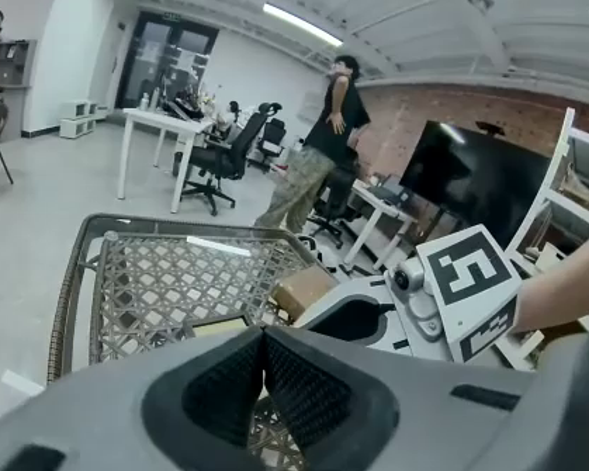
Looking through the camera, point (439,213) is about 1.79 m away.
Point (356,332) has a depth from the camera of 0.20 m.
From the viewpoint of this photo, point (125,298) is 0.27 m away.
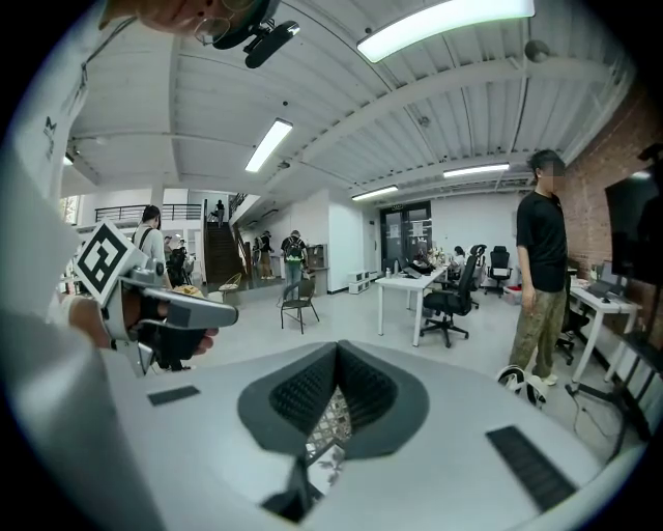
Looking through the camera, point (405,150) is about 2.31 m away.
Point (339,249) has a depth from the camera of 4.16 m.
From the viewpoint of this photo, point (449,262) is 3.21 m away.
